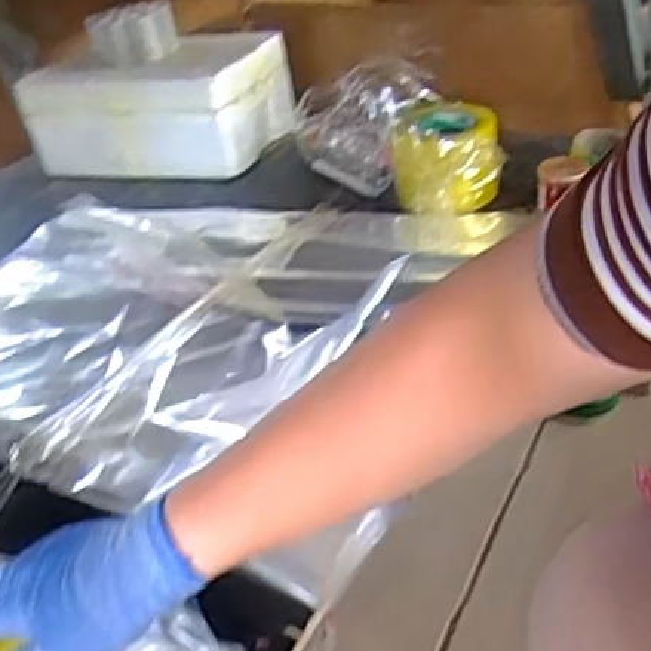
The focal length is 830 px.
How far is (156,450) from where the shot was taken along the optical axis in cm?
69.3

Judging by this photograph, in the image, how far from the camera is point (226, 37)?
47.08 inches

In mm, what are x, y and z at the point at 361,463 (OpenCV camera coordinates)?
(19, 74, 443)

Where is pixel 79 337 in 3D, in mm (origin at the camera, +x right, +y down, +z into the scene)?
(-249, 13, 863)

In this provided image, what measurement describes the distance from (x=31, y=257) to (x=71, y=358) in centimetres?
23.4

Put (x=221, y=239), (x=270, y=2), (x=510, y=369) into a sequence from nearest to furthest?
(x=510, y=369) → (x=221, y=239) → (x=270, y=2)

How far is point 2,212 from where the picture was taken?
3.749 feet

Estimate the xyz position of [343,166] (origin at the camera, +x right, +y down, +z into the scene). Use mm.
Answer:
(23, -197, 1059)

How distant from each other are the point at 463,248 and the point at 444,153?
104 millimetres

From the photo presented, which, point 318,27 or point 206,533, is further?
point 318,27

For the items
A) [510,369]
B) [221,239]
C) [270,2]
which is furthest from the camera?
[270,2]

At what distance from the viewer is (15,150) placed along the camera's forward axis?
1692 mm

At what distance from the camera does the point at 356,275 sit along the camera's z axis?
2.878 ft

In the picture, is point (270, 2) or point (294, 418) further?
point (270, 2)

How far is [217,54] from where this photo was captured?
3.911 feet

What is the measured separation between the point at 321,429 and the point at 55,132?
846 millimetres

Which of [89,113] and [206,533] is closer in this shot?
[206,533]

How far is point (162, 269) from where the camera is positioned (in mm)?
938

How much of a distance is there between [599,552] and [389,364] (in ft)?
0.525

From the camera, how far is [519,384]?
1.423 ft

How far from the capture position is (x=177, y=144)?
1.125m

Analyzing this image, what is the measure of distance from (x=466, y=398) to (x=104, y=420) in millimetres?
391

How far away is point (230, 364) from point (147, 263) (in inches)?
9.03
